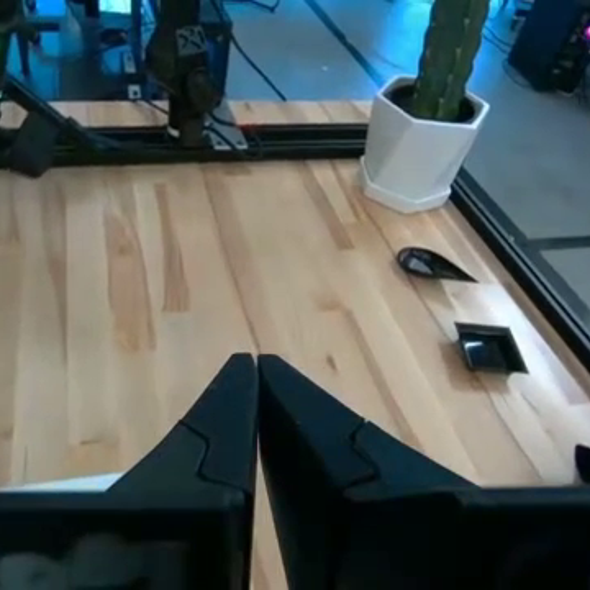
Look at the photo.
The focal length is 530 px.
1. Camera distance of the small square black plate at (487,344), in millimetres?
around 565 mm
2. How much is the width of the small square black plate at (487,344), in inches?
around 2.5 in
